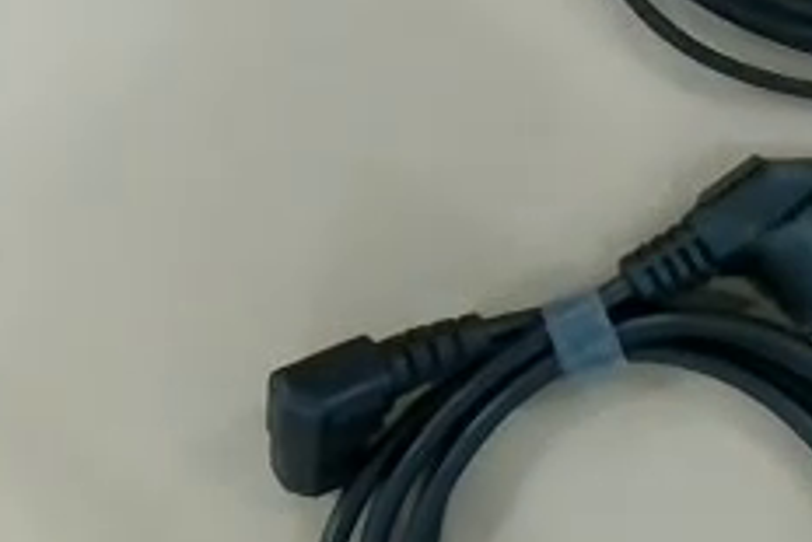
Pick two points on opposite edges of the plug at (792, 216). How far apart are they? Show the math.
True size ~ 3.3 cm
Opposite edges: (773, 302), (806, 159)
Size in pixels = sqrt((806 - 773)**2 + (302 - 159)**2) = 147 px
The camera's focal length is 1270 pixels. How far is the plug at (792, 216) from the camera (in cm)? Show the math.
Distance from the camera = focal length * true size / size in pixels = 1270 * 3.3 / 147 = 28.5 cm
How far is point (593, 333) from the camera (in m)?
0.277
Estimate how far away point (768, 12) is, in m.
0.278
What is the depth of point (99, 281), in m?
0.309
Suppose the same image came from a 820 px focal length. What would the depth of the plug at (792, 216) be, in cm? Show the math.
Distance from the camera = focal length * true size / size in pixels = 820 * 3.3 / 147 = 18.4 cm
